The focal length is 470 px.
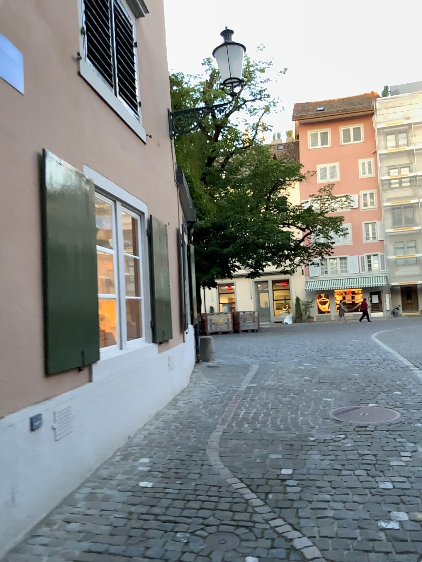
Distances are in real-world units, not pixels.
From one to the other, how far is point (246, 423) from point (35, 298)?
2.70 m

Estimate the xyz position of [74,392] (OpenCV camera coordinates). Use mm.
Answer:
(-962, 841, 3334)

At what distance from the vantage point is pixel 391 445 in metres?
3.83

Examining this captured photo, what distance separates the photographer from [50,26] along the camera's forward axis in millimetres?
3375

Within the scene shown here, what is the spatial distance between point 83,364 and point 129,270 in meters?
1.55

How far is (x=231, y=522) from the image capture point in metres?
2.72

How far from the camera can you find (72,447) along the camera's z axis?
10.6ft

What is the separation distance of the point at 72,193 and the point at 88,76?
1266mm

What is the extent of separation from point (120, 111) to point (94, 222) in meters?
1.53

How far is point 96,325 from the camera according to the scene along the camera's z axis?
3891mm

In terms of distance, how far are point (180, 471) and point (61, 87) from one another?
299cm

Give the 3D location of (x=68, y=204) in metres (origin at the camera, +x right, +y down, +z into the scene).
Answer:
(-1.01, -0.51, 3.35)

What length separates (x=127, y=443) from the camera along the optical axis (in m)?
4.15

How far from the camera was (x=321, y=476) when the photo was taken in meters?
3.31

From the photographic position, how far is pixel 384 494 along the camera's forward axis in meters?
2.99

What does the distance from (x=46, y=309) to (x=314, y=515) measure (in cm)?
205

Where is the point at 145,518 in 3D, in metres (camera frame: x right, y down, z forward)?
(-0.39, 1.46, 2.80)

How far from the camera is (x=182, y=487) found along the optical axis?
3.21 meters
